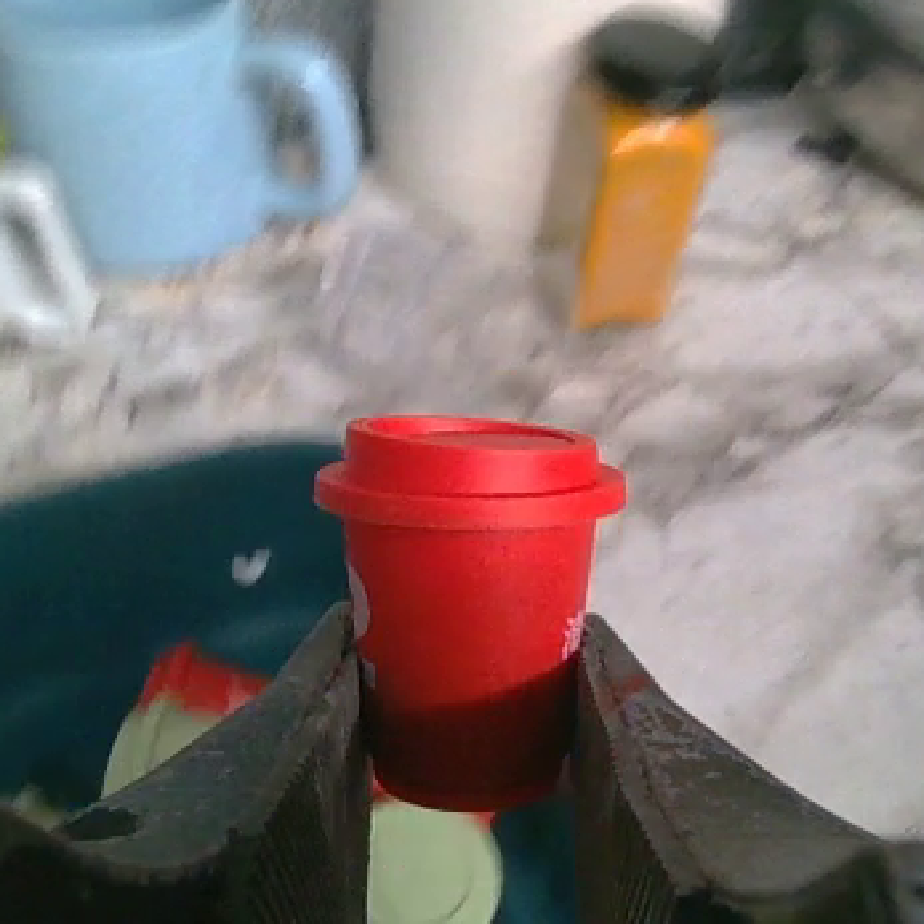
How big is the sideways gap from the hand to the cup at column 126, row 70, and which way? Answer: 4.2 inches left
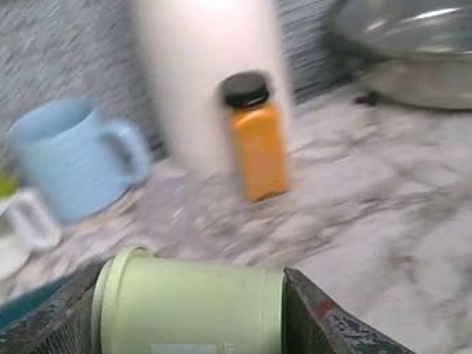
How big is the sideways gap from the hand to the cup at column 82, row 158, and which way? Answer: 4.0 inches left
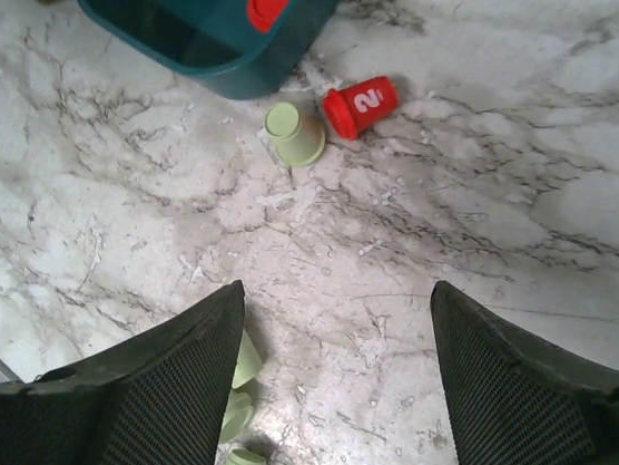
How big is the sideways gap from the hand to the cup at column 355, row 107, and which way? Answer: 0.5 inches right
